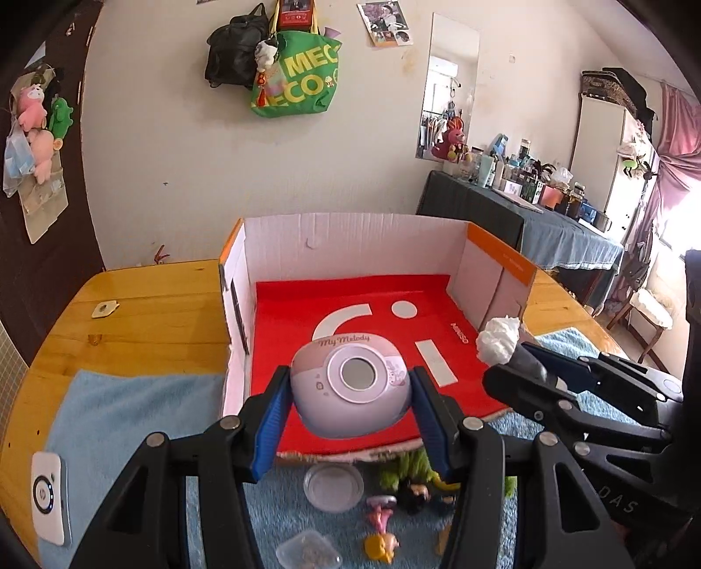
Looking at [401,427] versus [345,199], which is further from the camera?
[345,199]

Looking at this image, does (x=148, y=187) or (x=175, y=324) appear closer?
(x=175, y=324)

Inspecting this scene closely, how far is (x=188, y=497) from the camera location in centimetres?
13.1

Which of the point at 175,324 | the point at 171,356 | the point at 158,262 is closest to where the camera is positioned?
the point at 171,356

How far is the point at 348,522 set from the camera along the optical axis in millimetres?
139

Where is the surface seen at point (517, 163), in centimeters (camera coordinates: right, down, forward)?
(87.2, -73.9, 107.3)

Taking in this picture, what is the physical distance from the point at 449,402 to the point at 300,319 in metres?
0.23

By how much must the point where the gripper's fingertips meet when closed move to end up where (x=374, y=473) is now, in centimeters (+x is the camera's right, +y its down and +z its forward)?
(1.7, 9.0, 3.9)

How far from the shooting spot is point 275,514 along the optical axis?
0.450ft

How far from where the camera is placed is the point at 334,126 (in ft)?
3.35

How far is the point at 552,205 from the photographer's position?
44.29 inches

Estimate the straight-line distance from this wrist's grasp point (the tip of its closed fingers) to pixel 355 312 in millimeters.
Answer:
191

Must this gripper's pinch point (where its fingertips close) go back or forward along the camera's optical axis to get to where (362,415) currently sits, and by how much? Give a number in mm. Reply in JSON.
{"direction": "back", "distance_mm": 35}

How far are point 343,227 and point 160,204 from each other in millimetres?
1235

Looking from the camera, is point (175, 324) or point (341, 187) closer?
point (175, 324)

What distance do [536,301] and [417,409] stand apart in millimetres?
423

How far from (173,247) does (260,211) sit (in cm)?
51.2

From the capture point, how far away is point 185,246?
3.852 ft

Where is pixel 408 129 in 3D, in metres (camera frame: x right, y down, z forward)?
(0.275, -0.850, 1.089)

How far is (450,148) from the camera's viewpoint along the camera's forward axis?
112.1 centimetres

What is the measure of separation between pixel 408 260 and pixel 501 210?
0.71 m

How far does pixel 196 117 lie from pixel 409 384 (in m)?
1.32

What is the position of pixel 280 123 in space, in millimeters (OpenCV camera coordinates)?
(-310, -789, 955)

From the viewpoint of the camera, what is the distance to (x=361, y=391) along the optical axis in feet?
0.33

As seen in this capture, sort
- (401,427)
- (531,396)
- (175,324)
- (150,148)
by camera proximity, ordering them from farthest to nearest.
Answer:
(150,148)
(175,324)
(401,427)
(531,396)

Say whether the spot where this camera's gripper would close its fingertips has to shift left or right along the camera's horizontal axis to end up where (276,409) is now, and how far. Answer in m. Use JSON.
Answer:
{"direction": "left", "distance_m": 0.027}

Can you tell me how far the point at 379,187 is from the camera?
4.116ft
